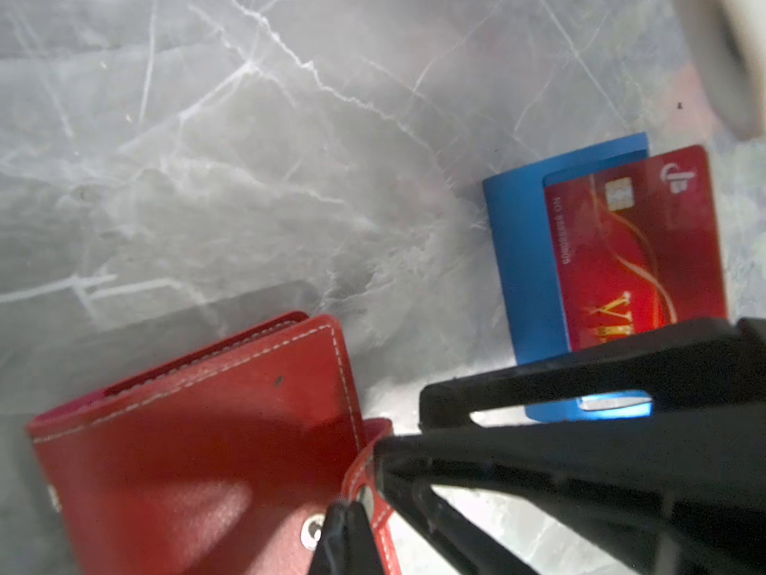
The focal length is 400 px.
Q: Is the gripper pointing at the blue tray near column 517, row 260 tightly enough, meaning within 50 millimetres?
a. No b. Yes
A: a
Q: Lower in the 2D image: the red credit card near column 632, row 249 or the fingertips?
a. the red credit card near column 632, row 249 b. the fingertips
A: b
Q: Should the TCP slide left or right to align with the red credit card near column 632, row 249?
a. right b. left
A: a
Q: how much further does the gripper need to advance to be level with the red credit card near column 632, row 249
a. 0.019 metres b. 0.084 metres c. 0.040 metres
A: b
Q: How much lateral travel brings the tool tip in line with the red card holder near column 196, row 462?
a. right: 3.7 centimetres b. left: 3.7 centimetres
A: b
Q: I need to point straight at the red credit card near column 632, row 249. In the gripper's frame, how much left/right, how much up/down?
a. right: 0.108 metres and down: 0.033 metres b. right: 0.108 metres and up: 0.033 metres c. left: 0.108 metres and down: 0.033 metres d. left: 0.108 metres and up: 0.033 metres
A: b
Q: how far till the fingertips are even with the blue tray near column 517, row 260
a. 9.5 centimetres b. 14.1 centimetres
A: a
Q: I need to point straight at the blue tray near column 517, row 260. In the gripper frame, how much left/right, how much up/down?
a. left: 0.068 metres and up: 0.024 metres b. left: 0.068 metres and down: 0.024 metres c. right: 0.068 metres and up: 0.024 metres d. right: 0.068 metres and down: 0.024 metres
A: c
